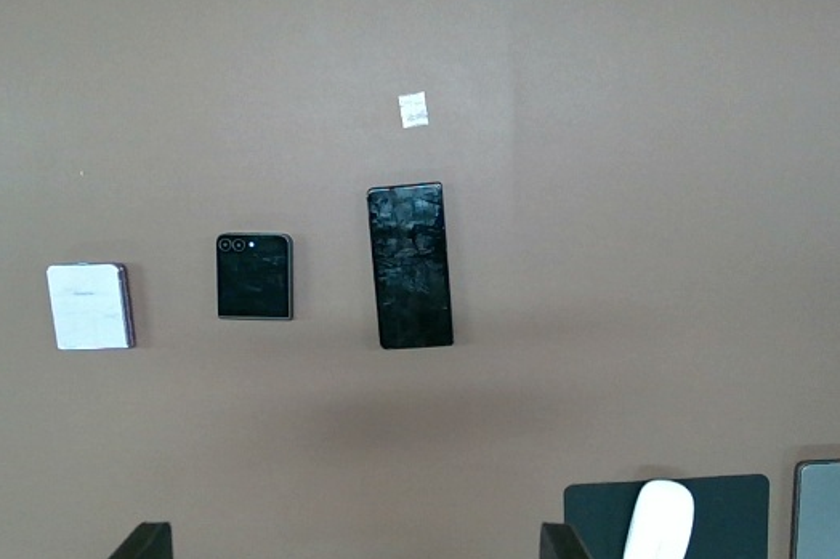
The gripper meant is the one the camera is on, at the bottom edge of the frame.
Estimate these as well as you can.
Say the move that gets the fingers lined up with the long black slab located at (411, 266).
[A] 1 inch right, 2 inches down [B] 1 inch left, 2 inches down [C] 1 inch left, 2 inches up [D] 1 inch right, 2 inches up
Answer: [D] 1 inch right, 2 inches up
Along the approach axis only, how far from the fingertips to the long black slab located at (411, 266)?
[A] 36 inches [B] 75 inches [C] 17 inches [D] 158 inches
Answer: [C] 17 inches
